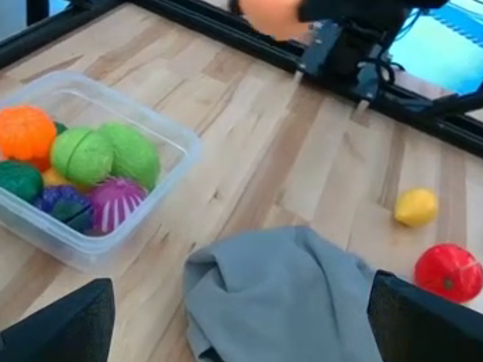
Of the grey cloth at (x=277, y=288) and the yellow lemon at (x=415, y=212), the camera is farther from the yellow lemon.
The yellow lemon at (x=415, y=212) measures 4.5 centimeters across.
